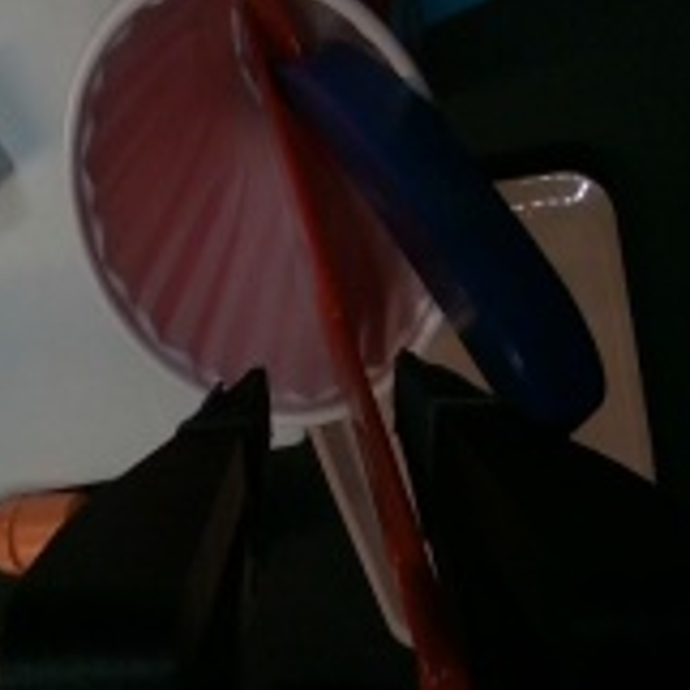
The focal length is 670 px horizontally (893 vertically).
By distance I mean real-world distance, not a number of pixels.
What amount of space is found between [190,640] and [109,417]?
31.9 cm

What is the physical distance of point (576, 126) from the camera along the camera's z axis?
9.72 inches

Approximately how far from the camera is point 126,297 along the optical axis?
0.191 m

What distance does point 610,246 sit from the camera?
0.263 meters

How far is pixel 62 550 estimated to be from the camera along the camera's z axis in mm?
80

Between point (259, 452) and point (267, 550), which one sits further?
point (267, 550)

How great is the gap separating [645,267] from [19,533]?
1.211 feet

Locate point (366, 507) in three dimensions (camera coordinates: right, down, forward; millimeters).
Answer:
(11, 66, 365)

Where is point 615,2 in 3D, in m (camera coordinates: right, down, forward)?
(0.089, -0.085, 0.225)

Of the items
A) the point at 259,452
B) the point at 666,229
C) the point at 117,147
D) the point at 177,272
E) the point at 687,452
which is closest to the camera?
the point at 259,452

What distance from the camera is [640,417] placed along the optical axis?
300 mm

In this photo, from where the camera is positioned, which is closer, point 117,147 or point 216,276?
point 117,147

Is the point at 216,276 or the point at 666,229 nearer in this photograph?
the point at 216,276

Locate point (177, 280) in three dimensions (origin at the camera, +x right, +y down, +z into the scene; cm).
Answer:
(-5.2, -1.5, 20.6)

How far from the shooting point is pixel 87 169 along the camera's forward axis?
0.565 ft

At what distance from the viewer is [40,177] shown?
0.299 meters

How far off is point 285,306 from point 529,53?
0.110m

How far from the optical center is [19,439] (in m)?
0.398

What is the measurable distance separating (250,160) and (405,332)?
0.099m

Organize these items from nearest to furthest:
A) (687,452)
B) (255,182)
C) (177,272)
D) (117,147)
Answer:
(117,147), (177,272), (255,182), (687,452)

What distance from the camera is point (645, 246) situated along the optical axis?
266mm

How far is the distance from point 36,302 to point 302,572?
0.632 ft
